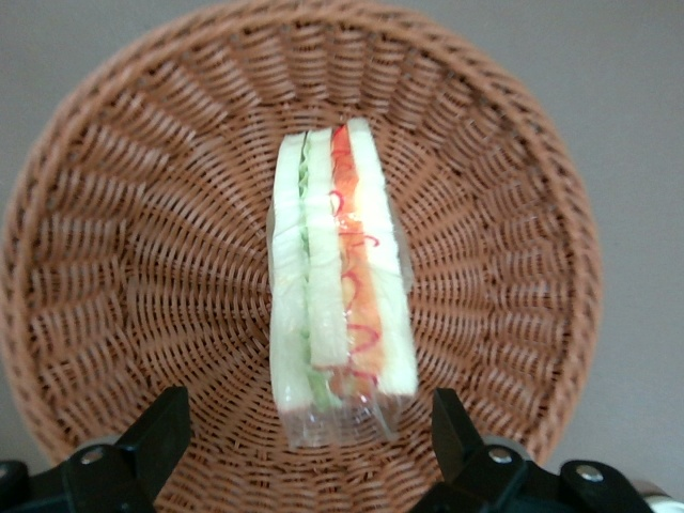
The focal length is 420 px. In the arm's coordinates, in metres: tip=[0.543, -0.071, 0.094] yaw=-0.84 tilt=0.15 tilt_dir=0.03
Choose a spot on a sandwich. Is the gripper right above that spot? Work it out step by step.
Sandwich: pixel (342, 288)
Where the gripper would land: (314, 394)
Offset right in the image ≈ 0.012 m
Offset up in the image ≈ 0.043 m
Image right, in the arm's axes = (cos(yaw), sin(yaw)) = (cos(-0.84), sin(-0.84)) = (0.667, -0.745)
Image up, in the arm's axes = (-sin(yaw), cos(yaw)) = (0.745, 0.667)
Move = offset right · image right + offset up · image up = 0.012 · (0.667, -0.745) + 0.043 · (0.745, 0.667) = (0.040, 0.020) m
New position = tip + move = (0.543, -0.071) + (0.040, 0.020) = (0.583, -0.051) m
Distance to move = √(0.040² + 0.020²) = 0.045 m
Lined up (within 0.02 m)? 0.045 ≥ 0.02, so no
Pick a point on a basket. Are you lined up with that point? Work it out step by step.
Basket: pixel (128, 268)
Where the gripper would land: (314, 394)
Offset right in the image ≈ -0.102 m
Offset up in the image ≈ 0.046 m
Image right, in the arm's axes = (cos(yaw), sin(yaw)) = (cos(-0.84), sin(-0.84)) = (0.667, -0.745)
Image up, in the arm's axes = (-sin(yaw), cos(yaw)) = (0.745, 0.667)
Move = offset right · image right + offset up · image up = -0.102 · (0.667, -0.745) + 0.046 · (0.745, 0.667) = (-0.034, 0.107) m
New position = tip + move = (0.543, -0.071) + (-0.034, 0.107) = (0.509, 0.036) m
Distance to move = √((-0.034)² + 0.107²) = 0.112 m
Lined up (within 0.02 m)? 0.112 ≥ 0.02, so no
